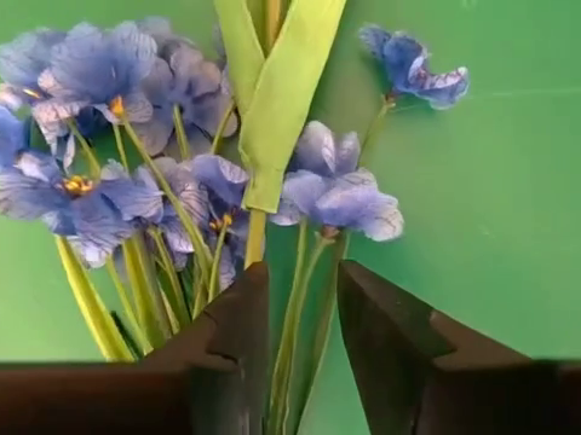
Of point 375,189 and point 418,415, the camera is farther from point 375,189.
Of point 79,98 and point 437,317, the camera is farther from point 79,98.
Of point 396,338 and point 121,245, the camera is farther from point 121,245.
The actual distance between point 121,245 and point 375,189 is close to 3.2 inches.
Point 182,320 is at a depth of 4.9 inches.
Measured point to point, point 396,338 and point 182,320 are 3.0 inches apart.
